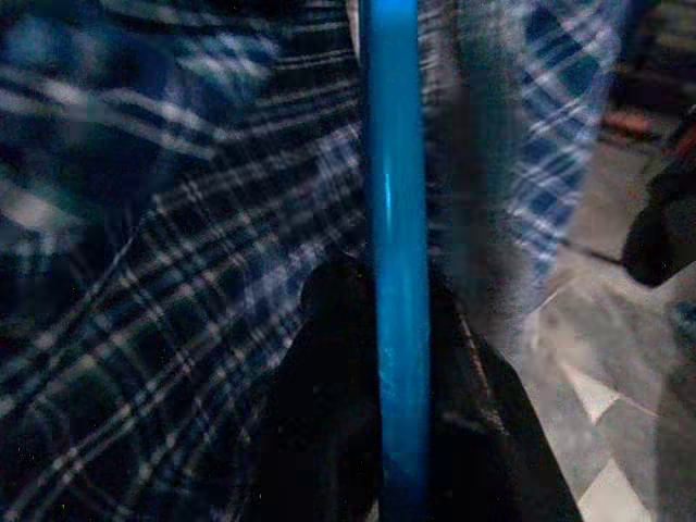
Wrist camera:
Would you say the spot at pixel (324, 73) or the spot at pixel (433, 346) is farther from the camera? The spot at pixel (324, 73)
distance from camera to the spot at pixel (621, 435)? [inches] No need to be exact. 33 in
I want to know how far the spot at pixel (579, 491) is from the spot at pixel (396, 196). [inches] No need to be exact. 37 in
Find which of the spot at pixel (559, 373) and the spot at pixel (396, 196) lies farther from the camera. The spot at pixel (559, 373)
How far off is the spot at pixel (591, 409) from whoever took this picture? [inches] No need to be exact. 34 in
